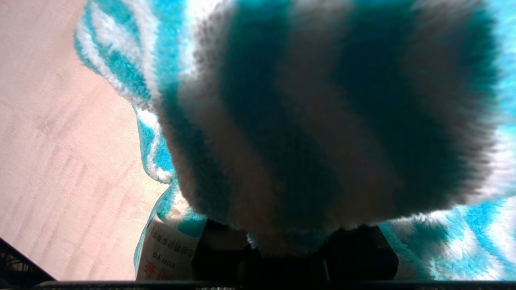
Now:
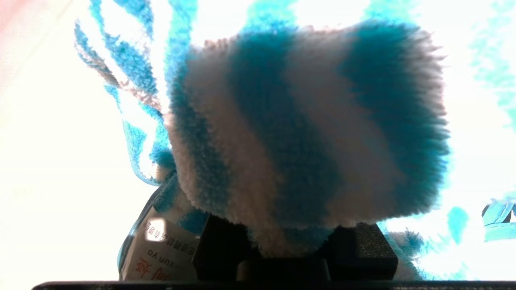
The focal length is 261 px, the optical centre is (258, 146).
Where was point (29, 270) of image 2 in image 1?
[78, 167]
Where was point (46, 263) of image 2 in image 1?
[91, 162]
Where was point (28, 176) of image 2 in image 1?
[73, 82]
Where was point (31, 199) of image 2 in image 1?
[77, 104]
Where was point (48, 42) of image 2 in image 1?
out of view
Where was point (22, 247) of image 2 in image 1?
[72, 146]
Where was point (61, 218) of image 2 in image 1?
[102, 124]
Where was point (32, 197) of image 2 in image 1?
[78, 103]
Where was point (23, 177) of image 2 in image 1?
[69, 83]
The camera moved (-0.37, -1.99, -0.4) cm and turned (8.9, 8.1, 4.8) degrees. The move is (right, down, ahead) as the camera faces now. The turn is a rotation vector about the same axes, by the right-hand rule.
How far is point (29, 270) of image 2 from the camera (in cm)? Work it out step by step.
Same point in image 1: (78, 167)
Lens distortion: small
Without the rotation = (78, 167) rotated by (-8.9, -8.1, -4.8) degrees = (15, 233)
Shift in y = 233 − 270 = -37 px
Pixels from centre = 233 − 146 = 87 px
Depth = (focal length × move down − pixels from centre × move ahead) / shift = (261 × (-1.99) − 87 × (-0.4)) / (-37) = (-519.39 − (-34.8)) / (-37) = -484.59 / (-37) = 13.1 cm
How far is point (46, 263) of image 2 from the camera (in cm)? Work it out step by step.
Same point in image 1: (91, 162)
Lens distortion: small
Without the rotation = (91, 162) rotated by (-8.9, -8.1, -4.8) degrees = (32, 225)
Shift in y = 225 − 263 = -38 px
Pixels from centre = 225 − 146 = 79 px
Depth = (focal length × move down − pixels from centre × move ahead) / shift = (261 × (-1.99) − 79 × (-0.4)) / (-38) = (-519.39 − (-31.6)) / (-38) = -487.79 / (-38) = 12.8 cm
